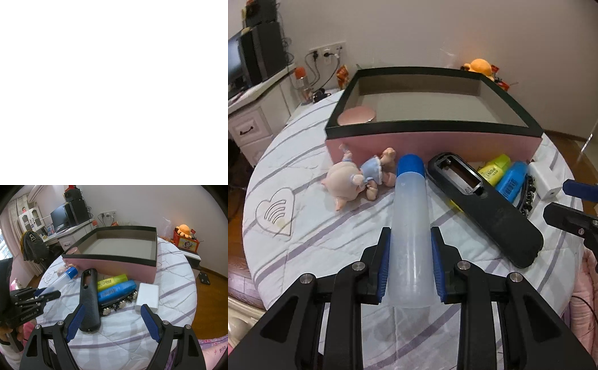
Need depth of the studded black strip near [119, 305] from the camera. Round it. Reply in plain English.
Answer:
Looks like 15cm.
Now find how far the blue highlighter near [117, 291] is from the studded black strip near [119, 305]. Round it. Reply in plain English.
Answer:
That's roughly 3cm.
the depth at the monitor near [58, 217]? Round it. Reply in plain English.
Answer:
Roughly 98cm from the viewpoint.
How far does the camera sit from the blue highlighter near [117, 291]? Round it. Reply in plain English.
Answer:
I'd estimate 17cm.
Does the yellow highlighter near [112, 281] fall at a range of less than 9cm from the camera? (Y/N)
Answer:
N
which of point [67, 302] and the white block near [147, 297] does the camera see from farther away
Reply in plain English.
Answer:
It's point [67, 302].
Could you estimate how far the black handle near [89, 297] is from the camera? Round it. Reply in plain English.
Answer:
Roughly 16cm.
